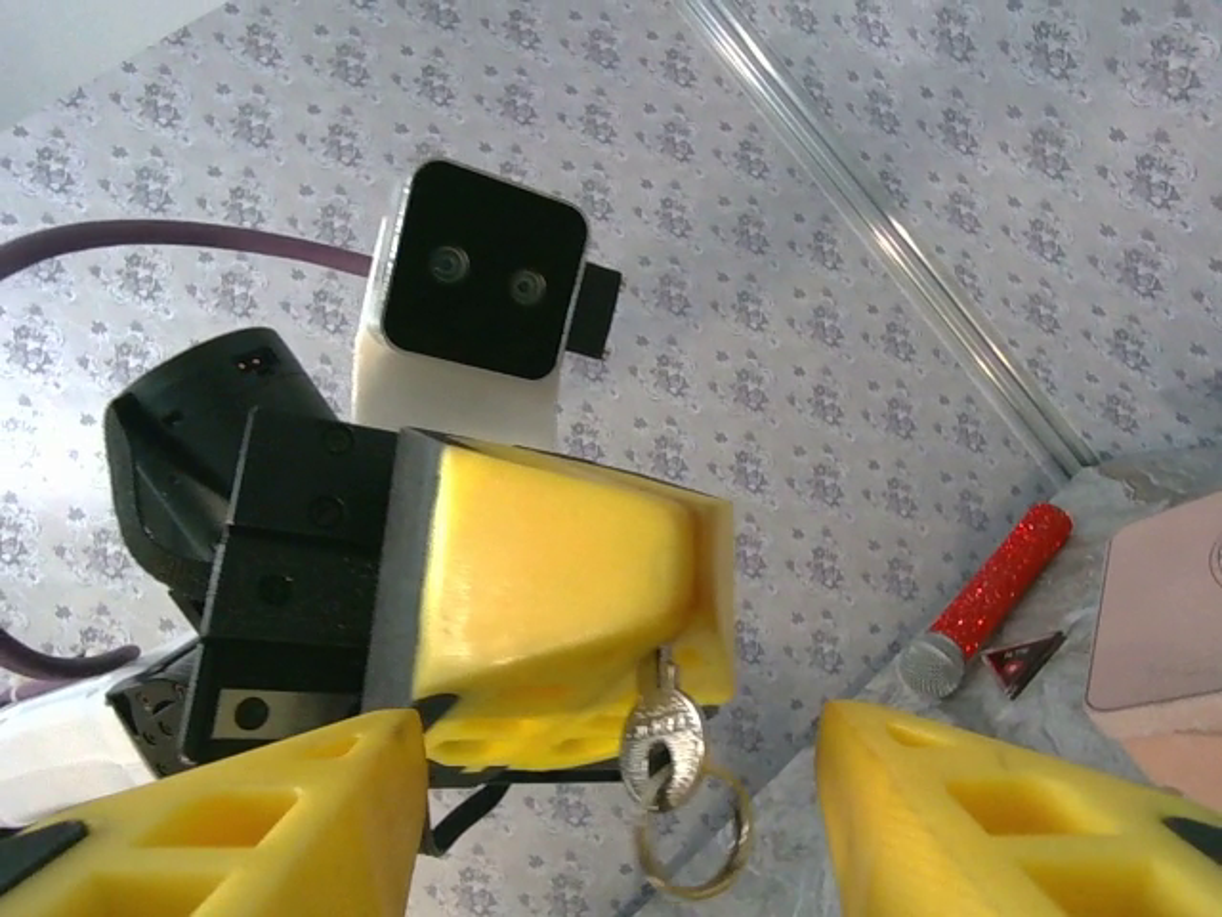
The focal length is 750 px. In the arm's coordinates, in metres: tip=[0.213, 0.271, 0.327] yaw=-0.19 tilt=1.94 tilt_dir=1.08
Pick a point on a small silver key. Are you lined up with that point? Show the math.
Small silver key: pixel (661, 738)
Where the gripper would land, going straight down: (621, 741)
Error right in the image ≈ 0.004 m
Error up in the image ≈ -0.001 m
Image right, in the arm's axes = (cos(yaw), sin(yaw)) = (cos(-0.19), sin(-0.19)) = (0.982, -0.189)
Image up, in the arm's axes = (-sin(yaw), cos(yaw)) = (0.189, 0.982)
Move = error right · image right + error up · image up = 0.004 · (0.982, -0.189) + (-0.001) · (0.189, 0.982) = (0.004, -0.002) m
Target = tip + move = (0.213, 0.271) + (0.004, -0.002) = (0.217, 0.269) m
Distance to move = √(0.004² + (-0.002)²) = 0.004 m
Lined up (within 0.02 m)? 0.004 < 0.02, so yes
